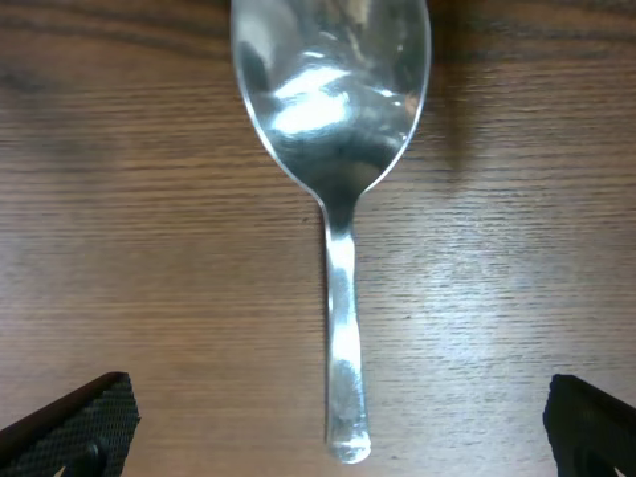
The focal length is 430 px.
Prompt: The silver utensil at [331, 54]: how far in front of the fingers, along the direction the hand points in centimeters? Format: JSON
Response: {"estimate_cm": 2.8}

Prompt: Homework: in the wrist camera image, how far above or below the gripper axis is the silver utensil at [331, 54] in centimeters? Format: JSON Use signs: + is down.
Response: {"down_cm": -6.8}

